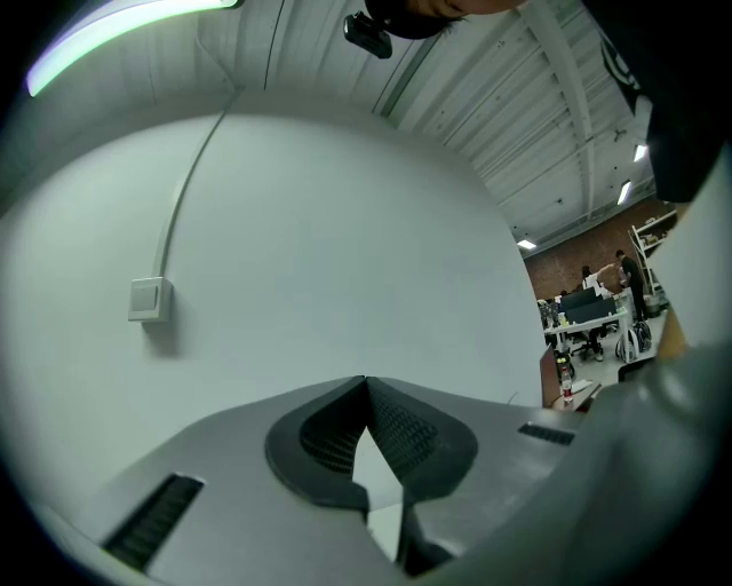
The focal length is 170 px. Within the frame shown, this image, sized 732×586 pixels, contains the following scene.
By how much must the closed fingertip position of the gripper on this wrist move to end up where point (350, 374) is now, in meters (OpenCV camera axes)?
(-0.046, 0.137, 0.264)

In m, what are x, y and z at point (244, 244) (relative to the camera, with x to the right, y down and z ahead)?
(-0.297, -0.116, 0.359)

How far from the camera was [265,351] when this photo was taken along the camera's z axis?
0.319 metres

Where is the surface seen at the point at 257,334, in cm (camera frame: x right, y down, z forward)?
(-22.9, 8.9, 32.2)

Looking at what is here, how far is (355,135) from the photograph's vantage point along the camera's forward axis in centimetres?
69.0

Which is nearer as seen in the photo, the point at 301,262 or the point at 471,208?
the point at 301,262

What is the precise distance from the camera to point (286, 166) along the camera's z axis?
47.3cm

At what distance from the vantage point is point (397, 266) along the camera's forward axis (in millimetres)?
532

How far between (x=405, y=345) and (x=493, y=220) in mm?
1291

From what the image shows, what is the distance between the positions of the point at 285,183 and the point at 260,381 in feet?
1.775

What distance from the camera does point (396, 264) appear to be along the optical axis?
1.743 feet

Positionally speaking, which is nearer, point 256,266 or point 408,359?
point 256,266

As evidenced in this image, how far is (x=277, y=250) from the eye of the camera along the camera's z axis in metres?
0.391

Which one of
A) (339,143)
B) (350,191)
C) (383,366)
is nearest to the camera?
(383,366)

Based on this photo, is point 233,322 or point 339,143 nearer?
point 233,322

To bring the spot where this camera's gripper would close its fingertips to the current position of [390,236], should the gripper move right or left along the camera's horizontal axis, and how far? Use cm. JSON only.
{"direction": "right", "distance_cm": 7.0}

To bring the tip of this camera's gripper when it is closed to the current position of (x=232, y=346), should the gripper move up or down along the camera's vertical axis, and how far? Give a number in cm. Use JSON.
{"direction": "down", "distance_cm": 5.7}

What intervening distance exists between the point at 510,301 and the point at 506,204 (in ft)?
8.252

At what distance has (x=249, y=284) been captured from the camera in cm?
34.3

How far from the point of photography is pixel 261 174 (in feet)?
1.400

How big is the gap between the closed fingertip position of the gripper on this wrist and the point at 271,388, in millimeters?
313

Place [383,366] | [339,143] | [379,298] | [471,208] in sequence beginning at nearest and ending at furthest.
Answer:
[383,366]
[379,298]
[339,143]
[471,208]

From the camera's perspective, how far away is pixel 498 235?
1049 millimetres

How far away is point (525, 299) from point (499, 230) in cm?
54.8

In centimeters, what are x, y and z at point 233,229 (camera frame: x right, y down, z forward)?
(-33.3, -15.7, 35.6)

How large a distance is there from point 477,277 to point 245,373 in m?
0.911

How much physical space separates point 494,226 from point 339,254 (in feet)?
4.141
